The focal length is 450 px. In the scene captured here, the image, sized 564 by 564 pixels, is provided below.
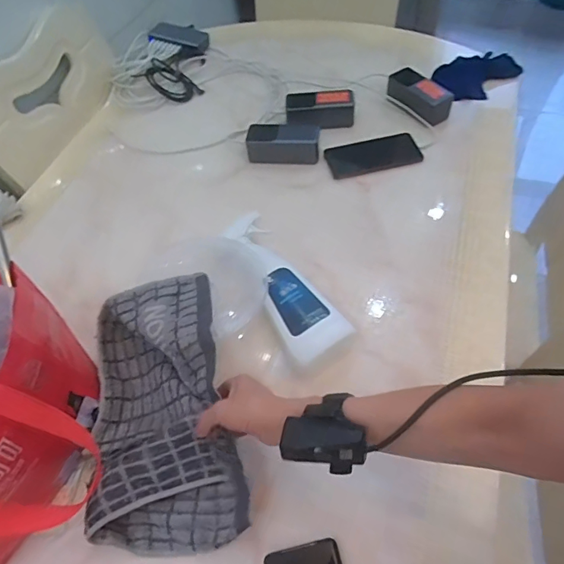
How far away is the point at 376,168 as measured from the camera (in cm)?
81.0

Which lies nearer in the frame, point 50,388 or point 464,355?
point 50,388

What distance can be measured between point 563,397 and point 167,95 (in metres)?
0.947

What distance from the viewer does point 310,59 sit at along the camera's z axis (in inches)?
41.01

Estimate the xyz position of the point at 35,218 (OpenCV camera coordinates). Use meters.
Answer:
(-0.441, -0.113, 0.798)

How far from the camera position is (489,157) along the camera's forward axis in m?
0.833

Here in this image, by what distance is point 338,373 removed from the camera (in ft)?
1.940

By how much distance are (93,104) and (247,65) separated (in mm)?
363

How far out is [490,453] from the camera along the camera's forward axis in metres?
0.350

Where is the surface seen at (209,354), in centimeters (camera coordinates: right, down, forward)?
(-8.1, 8.1, 50.0)

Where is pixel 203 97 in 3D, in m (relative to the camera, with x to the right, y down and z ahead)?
(-0.174, -0.410, 0.990)

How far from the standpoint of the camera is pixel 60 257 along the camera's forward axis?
0.751 metres

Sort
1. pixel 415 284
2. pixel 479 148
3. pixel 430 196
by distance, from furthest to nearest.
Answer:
1. pixel 479 148
2. pixel 430 196
3. pixel 415 284

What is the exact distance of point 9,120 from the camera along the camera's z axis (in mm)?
863

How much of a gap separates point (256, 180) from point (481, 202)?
38.9cm

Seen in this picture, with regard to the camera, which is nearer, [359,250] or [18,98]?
[359,250]

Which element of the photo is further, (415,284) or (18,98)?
(18,98)

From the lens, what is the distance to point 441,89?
2.773 ft

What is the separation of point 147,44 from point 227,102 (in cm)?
29.5

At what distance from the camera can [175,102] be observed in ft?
3.211

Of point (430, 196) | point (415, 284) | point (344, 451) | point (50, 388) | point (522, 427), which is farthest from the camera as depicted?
point (430, 196)

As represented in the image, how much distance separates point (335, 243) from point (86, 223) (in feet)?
1.467

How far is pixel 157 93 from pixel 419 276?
70.2 cm
